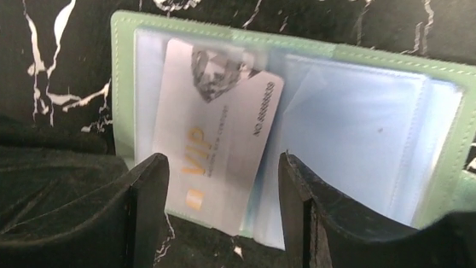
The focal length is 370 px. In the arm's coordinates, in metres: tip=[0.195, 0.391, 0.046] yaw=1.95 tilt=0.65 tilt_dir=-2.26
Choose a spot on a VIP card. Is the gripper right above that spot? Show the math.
VIP card: pixel (215, 135)
Where the gripper would land: (237, 144)
Offset right in the picture ≈ -0.011 m
Offset up in the picture ≈ 0.003 m
Picture right, in the arm's axes = (cos(yaw), sin(yaw)) = (cos(1.95), sin(1.95)) = (-0.370, 0.929)
Picture up, in the arm's axes = (-sin(yaw), cos(yaw)) = (-0.929, -0.370)
Move = offset right × picture right + offset up × picture up = -0.011 × (-0.370, 0.929) + 0.003 × (-0.929, -0.370) = (0.001, -0.011) m
Target = tip + move = (0.195, 0.391) + (0.001, -0.011) = (0.196, 0.380) m
Distance to move = √(0.001² + (-0.011)²) = 0.011 m
Lined up (within 0.02 m)? 0.011 < 0.02, so yes
